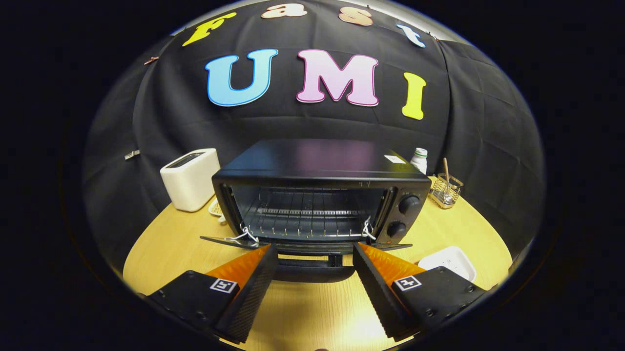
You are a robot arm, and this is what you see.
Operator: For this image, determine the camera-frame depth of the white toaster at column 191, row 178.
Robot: The depth of the white toaster at column 191, row 178 is 34 cm.
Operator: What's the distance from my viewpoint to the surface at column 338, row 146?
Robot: The surface at column 338, row 146 lies at roughly 33 cm from the camera.
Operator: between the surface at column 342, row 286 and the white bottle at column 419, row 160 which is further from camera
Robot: Of the surface at column 342, row 286 and the white bottle at column 419, row 160, the more distant from the viewpoint is the white bottle at column 419, row 160.
